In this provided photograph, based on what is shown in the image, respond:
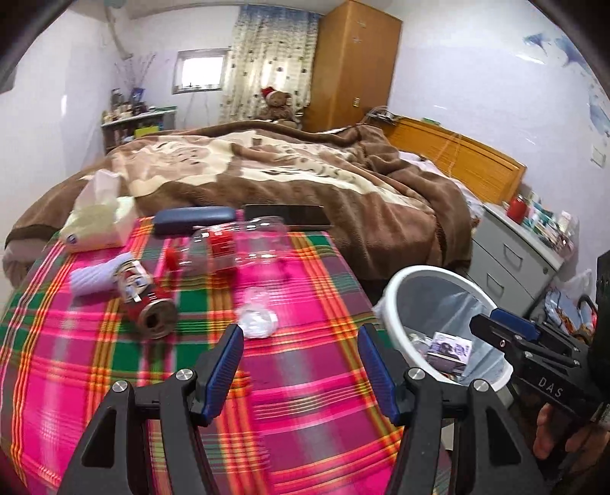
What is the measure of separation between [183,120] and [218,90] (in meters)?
0.484

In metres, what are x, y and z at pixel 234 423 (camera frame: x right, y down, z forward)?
(-0.055, 0.126, 0.153)

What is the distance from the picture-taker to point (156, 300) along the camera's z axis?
180mm

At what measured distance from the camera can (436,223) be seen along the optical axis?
0.721 m

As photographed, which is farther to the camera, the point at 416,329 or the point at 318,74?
the point at 318,74

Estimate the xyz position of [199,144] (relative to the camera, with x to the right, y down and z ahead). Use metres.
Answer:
(-0.555, -0.665, 1.054)

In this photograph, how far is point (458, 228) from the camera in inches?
27.65

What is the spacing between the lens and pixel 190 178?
617mm

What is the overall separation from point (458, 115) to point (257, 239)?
1.597 metres

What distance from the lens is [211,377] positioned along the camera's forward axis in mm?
74

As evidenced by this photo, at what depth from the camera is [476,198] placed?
0.807 m

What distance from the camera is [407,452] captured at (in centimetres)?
4.3

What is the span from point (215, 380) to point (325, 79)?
2357 millimetres

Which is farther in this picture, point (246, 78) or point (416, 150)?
point (246, 78)

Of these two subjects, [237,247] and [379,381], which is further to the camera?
[237,247]

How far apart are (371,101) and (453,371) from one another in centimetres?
213.5

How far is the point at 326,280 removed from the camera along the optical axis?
0.305 m

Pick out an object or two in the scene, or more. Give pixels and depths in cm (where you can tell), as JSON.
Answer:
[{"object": "crumpled clear wrapper", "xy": [256, 320]}, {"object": "bed", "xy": [305, 179], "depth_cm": 67.2}, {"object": "dark blue case", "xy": [193, 221], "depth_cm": 33.4}, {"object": "small white roll", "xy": [93, 280]}, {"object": "tissue pack", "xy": [95, 225]}, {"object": "desk", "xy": [305, 400], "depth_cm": 17.9}]
